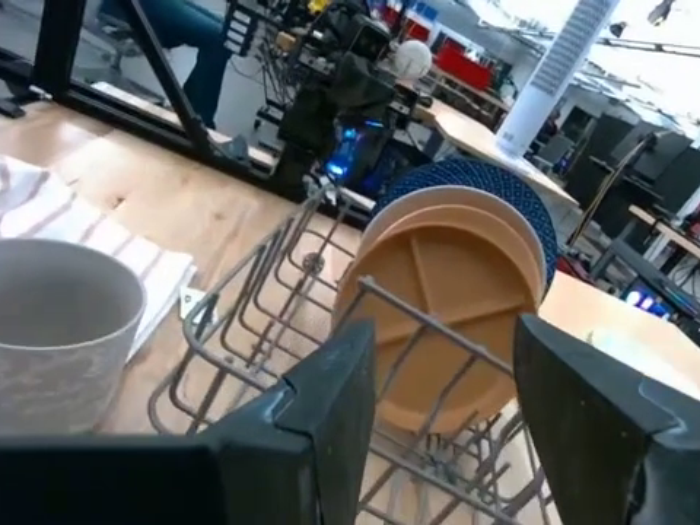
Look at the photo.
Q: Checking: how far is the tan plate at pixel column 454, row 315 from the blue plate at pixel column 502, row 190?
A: about 15.2 cm
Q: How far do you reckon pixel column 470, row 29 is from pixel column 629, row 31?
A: about 149.5 cm
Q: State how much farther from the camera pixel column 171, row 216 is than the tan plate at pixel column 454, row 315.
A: about 16.1 cm
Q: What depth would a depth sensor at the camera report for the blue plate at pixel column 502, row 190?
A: about 48.7 cm
